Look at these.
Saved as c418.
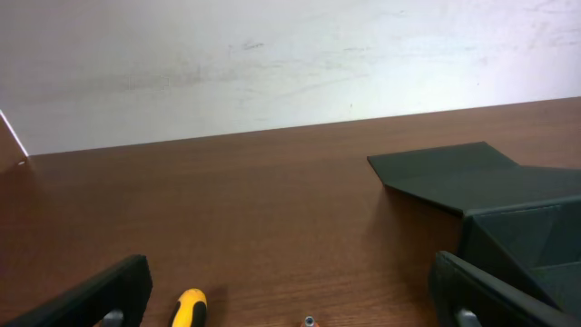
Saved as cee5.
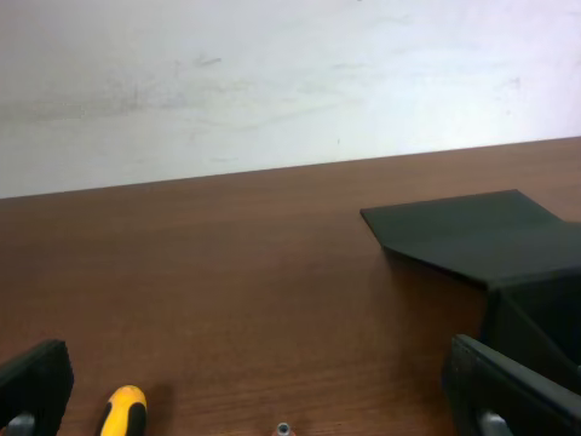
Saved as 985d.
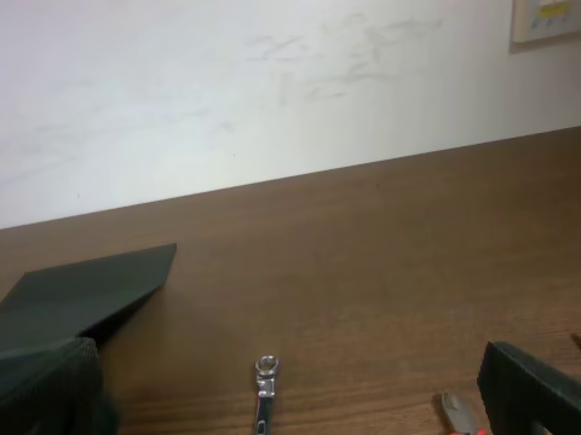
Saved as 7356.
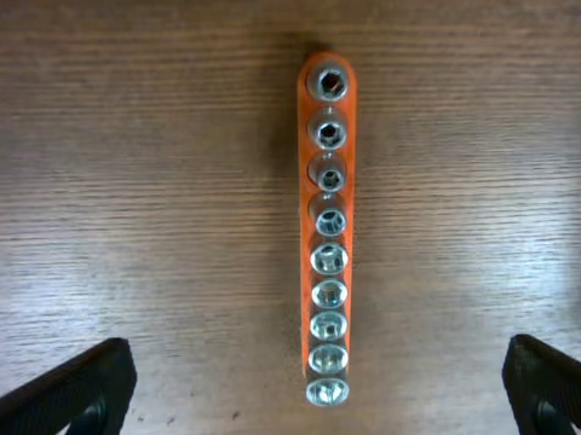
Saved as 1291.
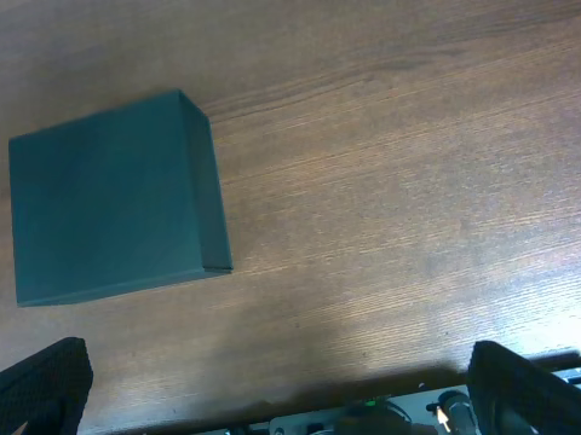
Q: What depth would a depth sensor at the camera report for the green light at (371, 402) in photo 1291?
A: 14.2 in
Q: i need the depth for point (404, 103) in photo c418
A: 24.9 in
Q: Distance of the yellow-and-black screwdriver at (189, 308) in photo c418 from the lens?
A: 9.5 in
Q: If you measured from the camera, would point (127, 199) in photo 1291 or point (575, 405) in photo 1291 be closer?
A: point (575, 405) in photo 1291
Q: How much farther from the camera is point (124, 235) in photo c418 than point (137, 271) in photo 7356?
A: 9.1 in
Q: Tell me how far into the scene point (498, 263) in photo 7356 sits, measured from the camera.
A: 5.6 in
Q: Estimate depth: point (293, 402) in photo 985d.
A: 11.0 in
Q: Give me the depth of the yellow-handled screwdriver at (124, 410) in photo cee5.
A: 9.2 in
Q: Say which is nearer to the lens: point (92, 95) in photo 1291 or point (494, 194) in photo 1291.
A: point (494, 194) in photo 1291
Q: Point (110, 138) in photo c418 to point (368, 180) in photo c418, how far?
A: 21.2 in
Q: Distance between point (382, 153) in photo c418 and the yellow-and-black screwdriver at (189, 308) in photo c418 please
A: 14.9 in
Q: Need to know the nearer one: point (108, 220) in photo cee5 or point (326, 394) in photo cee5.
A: point (326, 394) in photo cee5
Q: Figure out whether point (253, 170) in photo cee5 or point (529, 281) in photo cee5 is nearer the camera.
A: point (529, 281) in photo cee5
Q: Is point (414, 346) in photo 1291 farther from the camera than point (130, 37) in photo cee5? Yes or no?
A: no
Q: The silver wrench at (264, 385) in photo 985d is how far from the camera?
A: 11.6 in
